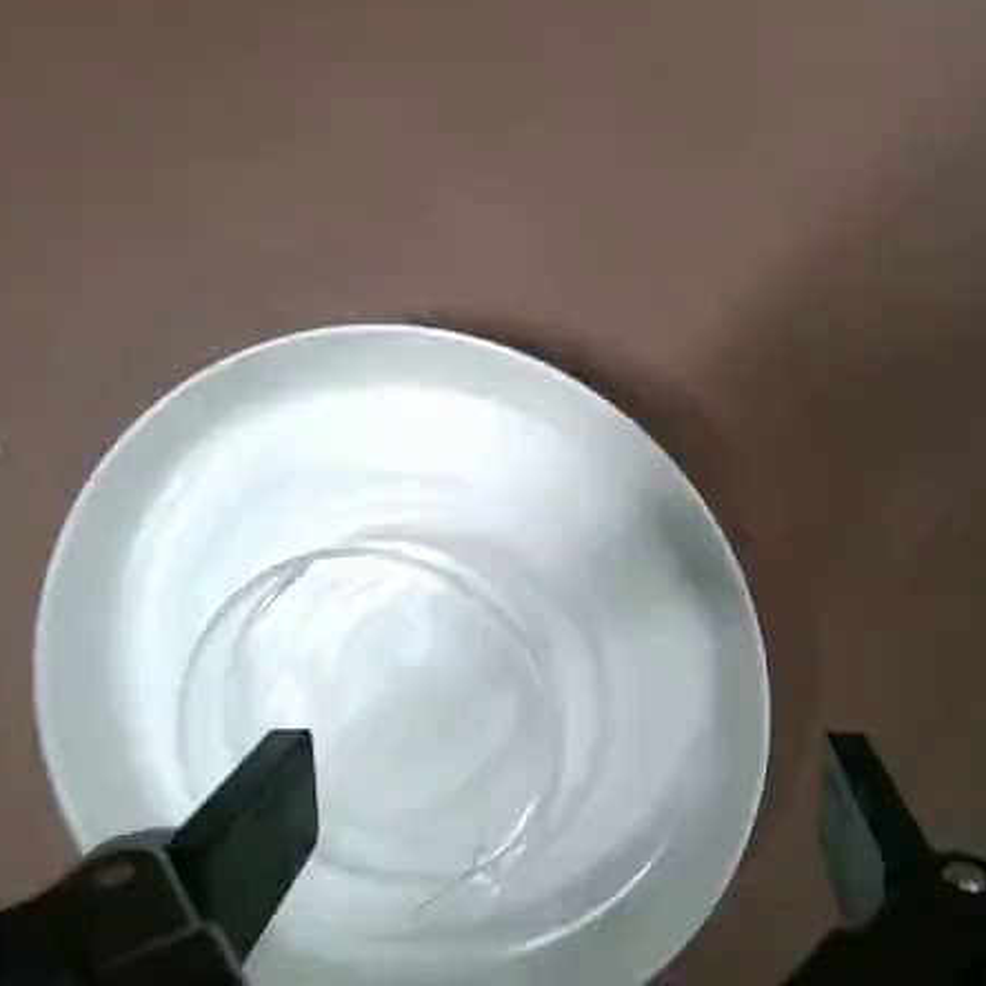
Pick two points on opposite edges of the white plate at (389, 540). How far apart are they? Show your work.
True span: about 18.4 cm
Opposite edges: (36, 652), (762, 658)
Apparent span = sqrt((762 - 36)^2 + (658 - 652)^2) = 726 px
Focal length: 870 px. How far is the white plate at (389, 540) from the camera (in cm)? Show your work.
Depth = focal length * true span / apparent span = 870 * 18.4 / 726 = 22.0 cm
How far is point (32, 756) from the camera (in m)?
0.24
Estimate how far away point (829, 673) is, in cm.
21.7
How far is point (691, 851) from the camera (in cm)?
21.3
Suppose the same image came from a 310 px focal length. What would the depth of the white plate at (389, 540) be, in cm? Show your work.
Depth = focal length * true span / apparent span = 310 * 18.4 / 726 = 7.9 cm
